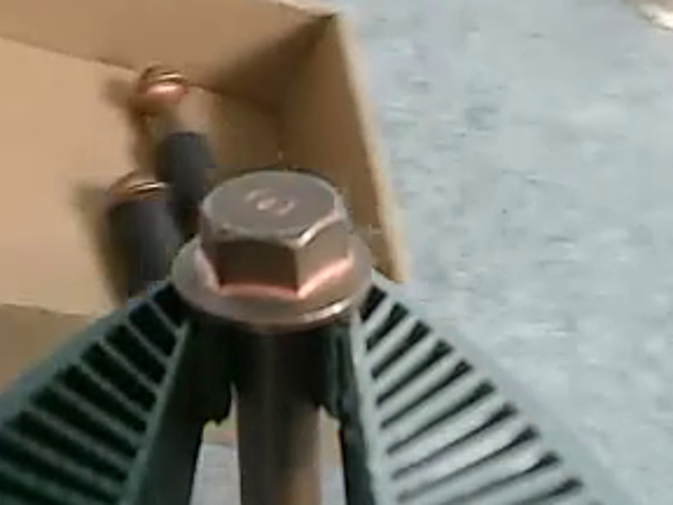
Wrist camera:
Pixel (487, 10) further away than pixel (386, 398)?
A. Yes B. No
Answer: A. Yes
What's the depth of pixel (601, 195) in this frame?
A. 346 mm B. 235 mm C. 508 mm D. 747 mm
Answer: C. 508 mm
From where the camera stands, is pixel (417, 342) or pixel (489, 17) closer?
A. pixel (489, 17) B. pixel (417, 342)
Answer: B. pixel (417, 342)
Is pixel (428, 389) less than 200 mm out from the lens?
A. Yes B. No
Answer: A. Yes
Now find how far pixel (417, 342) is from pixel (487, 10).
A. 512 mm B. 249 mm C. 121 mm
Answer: A. 512 mm
